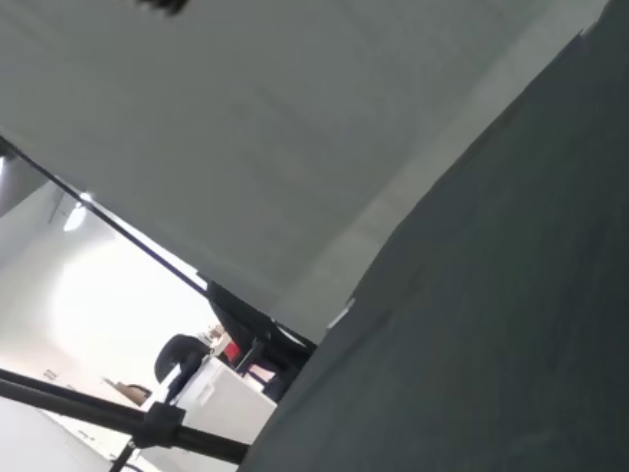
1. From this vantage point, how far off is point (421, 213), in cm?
It's 82.6 centimetres away.
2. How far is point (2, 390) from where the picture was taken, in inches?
Somewhere near 31.2 inches.
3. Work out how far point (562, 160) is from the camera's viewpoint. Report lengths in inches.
Around 17.4 inches.
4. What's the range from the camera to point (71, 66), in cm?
The camera is 220.8 centimetres from point (71, 66).
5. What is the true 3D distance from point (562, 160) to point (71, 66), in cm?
Approximately 194.6 centimetres.
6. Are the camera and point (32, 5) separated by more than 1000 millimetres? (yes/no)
yes
